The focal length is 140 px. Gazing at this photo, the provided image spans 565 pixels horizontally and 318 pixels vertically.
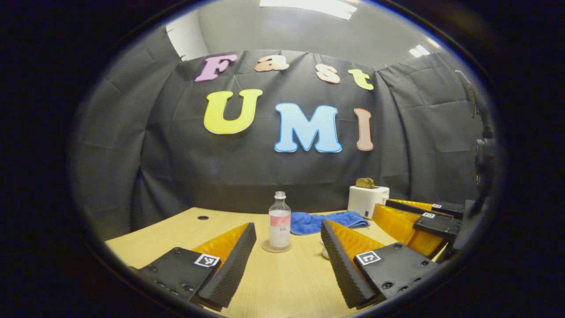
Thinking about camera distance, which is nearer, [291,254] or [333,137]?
[291,254]

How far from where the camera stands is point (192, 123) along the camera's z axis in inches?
27.97

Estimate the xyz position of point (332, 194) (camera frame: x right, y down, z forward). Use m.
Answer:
(0.275, 0.215, 0.746)

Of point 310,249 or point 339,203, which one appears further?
point 339,203

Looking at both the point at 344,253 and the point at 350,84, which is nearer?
the point at 344,253

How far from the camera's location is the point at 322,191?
29.21 inches

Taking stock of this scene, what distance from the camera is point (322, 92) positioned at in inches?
31.49

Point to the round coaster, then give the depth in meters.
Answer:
(276, 247), 0.356 meters

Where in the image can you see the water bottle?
(280, 221)

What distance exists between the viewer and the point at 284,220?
1.186 feet

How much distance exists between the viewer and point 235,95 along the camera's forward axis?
0.752 meters

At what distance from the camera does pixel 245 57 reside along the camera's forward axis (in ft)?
2.593

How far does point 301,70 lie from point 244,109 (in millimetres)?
527

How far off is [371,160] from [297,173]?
497mm

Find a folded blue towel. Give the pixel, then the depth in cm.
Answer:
(310, 224), 54.2 cm

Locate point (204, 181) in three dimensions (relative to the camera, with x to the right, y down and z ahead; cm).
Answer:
(-44.4, 13.1, 69.4)

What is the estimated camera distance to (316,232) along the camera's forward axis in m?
0.483

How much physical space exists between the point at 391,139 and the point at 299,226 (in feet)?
3.022

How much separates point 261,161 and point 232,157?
0.517 feet

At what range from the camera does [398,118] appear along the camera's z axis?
83.9 centimetres

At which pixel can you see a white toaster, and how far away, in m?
(367, 201), 0.554 m
